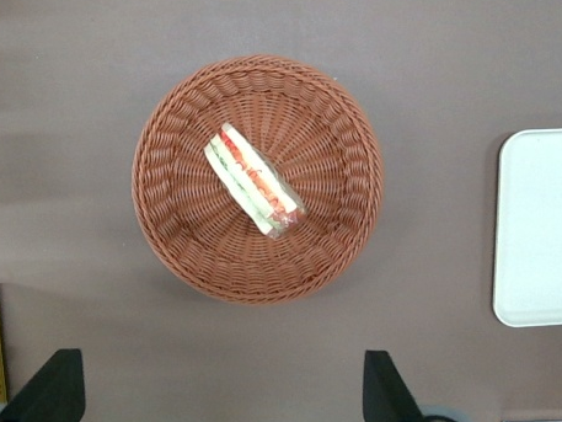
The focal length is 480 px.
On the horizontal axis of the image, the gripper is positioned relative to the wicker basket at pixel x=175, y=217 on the right.
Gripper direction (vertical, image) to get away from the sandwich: down.
